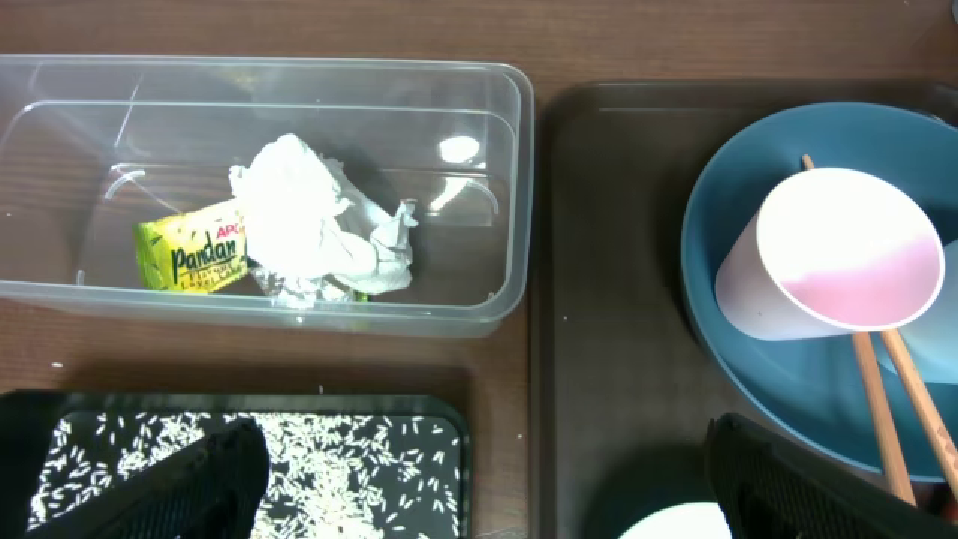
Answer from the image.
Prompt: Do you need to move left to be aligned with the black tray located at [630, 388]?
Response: No

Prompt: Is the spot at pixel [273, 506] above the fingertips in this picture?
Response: No.

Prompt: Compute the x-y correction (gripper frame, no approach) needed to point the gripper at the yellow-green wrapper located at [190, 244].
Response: The gripper should go 18.6 cm left and 4.9 cm down.

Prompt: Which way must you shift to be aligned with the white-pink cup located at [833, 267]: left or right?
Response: My answer: right.

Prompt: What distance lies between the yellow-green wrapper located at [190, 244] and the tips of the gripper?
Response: It's 28.7 cm.

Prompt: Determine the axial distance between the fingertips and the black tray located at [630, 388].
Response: Still 15.1 cm.

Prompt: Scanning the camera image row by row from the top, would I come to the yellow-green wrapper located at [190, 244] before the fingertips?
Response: Yes.

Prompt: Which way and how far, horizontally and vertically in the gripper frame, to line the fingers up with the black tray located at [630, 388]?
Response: To line the gripper up with the black tray located at [630, 388] in its own frame, it should move 8.6 cm right and 11.3 cm down.

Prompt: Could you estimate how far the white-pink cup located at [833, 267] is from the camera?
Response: 25.3 cm or so.

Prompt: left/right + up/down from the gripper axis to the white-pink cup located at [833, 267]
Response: The in-plane displacement from the gripper axis to the white-pink cup located at [833, 267] amounts to 18.4 cm right and 3.8 cm down.

